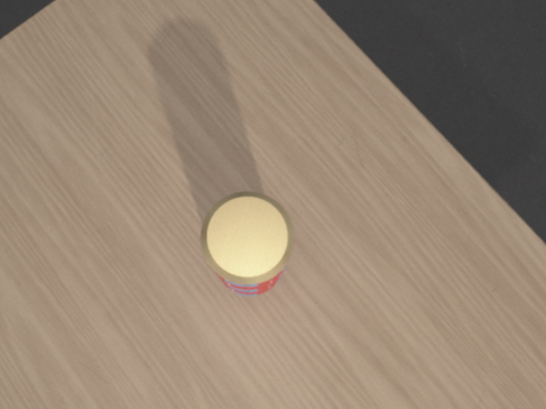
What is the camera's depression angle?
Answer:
78°
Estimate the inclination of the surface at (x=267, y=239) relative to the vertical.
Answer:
90°
